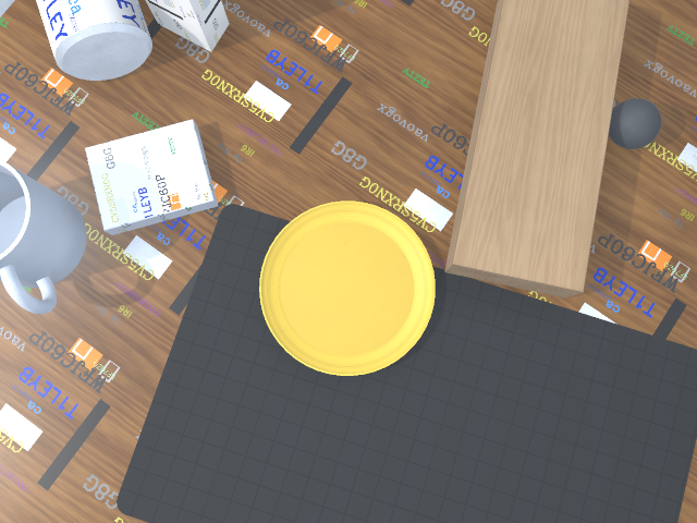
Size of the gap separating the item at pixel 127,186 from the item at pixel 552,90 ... 0.189 meters
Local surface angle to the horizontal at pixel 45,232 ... 90°
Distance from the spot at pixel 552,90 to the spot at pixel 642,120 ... 0.072 meters
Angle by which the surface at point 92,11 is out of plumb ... 78°
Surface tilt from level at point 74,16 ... 9°
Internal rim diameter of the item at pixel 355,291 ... 0.134 meters
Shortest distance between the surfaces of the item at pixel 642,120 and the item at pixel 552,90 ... 0.006 meters
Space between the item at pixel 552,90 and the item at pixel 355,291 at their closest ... 0.010 meters
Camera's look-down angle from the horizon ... 81°
